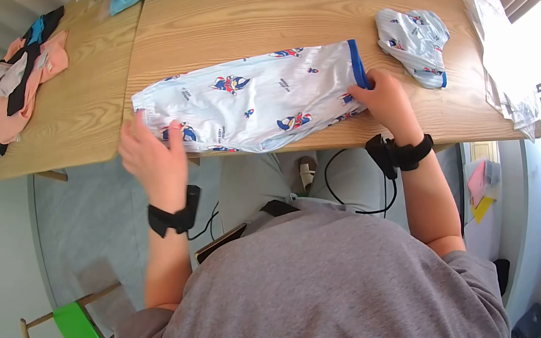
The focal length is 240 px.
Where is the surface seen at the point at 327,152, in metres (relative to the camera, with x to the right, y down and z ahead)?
(0.156, -0.043, 0.624)

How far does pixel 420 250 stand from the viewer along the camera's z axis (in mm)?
203

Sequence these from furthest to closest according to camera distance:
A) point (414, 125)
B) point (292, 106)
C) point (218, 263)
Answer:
1. point (292, 106)
2. point (414, 125)
3. point (218, 263)

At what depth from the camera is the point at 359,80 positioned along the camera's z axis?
330 millimetres

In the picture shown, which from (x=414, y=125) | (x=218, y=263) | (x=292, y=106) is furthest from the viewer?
(x=292, y=106)

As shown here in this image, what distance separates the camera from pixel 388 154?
1.039 ft

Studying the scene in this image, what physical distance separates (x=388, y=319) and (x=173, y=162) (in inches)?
11.97

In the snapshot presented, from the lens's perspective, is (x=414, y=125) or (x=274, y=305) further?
(x=414, y=125)

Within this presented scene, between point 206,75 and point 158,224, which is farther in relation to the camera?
point 206,75

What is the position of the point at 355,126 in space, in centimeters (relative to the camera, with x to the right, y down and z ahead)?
(13.9, -6.6, 36.0)

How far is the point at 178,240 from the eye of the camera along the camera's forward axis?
30.7 cm

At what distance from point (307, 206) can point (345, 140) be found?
151 millimetres

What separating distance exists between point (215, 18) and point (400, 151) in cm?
39.6

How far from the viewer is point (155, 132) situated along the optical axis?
33.0cm

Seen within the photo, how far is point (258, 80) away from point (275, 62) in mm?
43

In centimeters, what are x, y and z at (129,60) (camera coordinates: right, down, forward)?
(-28.8, -22.3, 38.2)

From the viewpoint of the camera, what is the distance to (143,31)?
379 mm

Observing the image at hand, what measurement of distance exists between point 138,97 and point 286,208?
1.097 ft

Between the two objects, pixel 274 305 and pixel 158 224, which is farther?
pixel 158 224

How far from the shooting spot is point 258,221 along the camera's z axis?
0.473 metres

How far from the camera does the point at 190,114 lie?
14.00 inches

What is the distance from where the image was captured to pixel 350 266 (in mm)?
196

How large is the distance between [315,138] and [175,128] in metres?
0.211
